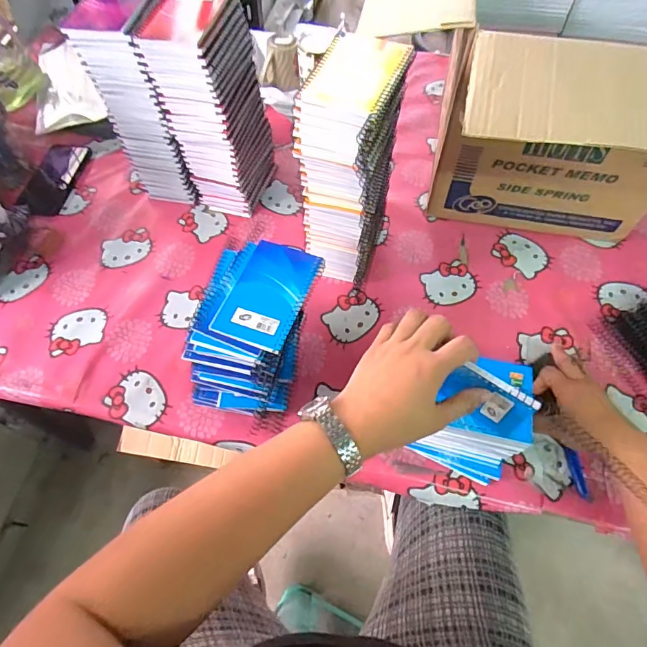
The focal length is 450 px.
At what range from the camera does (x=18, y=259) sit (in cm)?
70.1

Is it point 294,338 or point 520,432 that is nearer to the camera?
point 520,432

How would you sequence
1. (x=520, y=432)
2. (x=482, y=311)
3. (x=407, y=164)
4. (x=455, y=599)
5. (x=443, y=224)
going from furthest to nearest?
(x=407, y=164) → (x=443, y=224) → (x=482, y=311) → (x=455, y=599) → (x=520, y=432)

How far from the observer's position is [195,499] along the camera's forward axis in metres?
0.317

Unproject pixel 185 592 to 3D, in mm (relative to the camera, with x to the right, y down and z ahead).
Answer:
(-88, 173, 293)

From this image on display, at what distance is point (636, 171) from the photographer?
22.81 inches

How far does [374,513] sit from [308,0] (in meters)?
1.408

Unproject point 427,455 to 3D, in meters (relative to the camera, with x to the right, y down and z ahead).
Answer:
(0.126, 0.159, 0.542)

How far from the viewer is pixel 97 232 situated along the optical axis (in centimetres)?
73.9

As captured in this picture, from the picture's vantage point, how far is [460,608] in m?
0.481

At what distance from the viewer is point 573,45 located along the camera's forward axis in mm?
460

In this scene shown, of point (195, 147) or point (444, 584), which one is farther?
point (195, 147)

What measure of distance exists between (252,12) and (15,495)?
4.138 feet

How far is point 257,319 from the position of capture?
484 millimetres

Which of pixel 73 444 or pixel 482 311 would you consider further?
pixel 73 444

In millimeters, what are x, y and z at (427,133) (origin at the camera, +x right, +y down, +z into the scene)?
(198, -362, 842)

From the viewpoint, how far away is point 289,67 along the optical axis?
0.874 m

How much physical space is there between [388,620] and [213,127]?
0.649m

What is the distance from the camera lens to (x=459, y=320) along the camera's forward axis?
64.1cm

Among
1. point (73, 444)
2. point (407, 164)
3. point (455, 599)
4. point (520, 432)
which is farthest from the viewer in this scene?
point (73, 444)

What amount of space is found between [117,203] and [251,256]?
0.390m

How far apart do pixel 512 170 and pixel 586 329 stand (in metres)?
0.245

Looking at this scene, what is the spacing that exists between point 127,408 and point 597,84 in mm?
655
